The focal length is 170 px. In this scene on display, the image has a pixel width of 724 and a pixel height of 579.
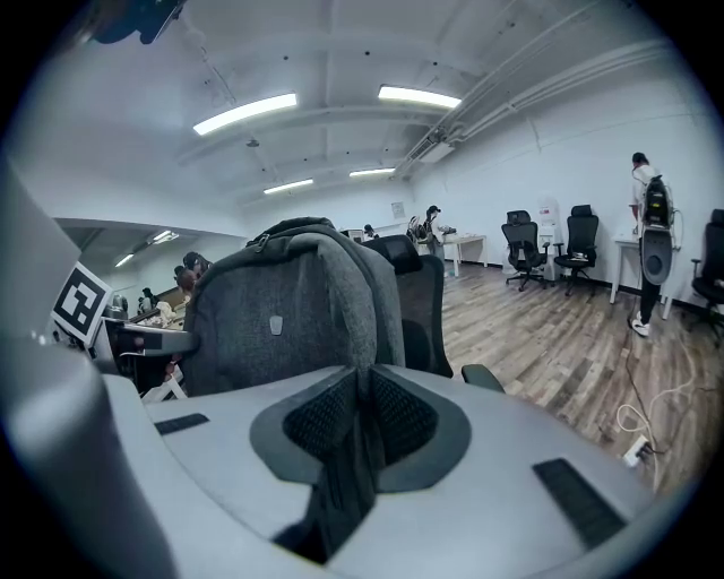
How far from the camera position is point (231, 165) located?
284.3 centimetres

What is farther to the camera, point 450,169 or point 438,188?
point 438,188

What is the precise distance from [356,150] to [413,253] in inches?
186.85

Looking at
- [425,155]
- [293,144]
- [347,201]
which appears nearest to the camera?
[293,144]

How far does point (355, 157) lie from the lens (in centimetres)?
424.8

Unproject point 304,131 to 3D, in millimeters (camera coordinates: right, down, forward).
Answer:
(-1210, -3105, 2709)

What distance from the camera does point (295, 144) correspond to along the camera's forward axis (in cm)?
303.4

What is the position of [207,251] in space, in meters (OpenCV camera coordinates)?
(-4.906, -0.994, 4.208)

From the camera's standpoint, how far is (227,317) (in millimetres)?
163

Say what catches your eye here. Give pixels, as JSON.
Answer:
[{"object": "bag", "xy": [284, 322]}]

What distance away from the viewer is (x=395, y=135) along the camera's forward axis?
3.394 m

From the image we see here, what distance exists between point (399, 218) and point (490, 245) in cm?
333.7

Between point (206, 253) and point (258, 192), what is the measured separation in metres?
2.524

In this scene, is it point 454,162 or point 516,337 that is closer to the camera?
point 516,337

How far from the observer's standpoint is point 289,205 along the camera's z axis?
508.0 centimetres

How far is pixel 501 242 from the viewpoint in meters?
3.047

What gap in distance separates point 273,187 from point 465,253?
5.429 meters

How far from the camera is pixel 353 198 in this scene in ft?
18.061
